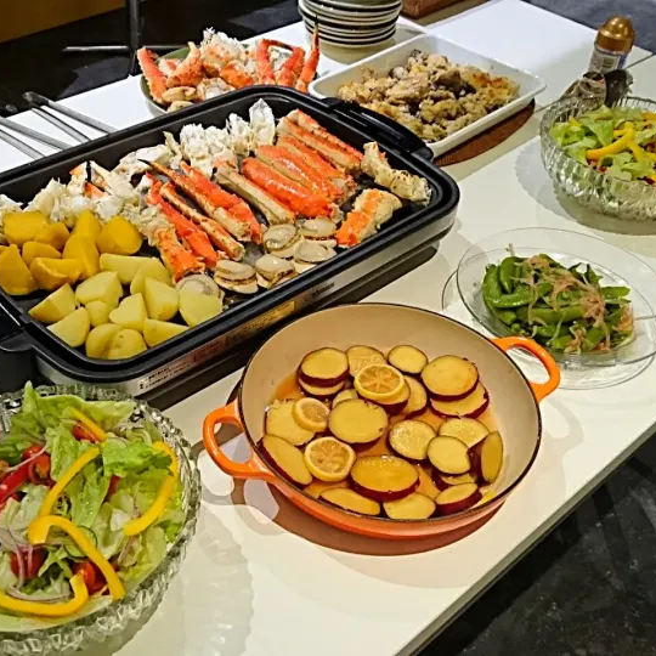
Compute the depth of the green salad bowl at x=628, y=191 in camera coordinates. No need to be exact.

Depth: 1.4 m.

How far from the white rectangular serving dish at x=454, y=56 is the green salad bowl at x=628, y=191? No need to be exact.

Approximately 0.4 m.

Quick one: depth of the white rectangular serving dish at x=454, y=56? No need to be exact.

It's about 1.6 m away.

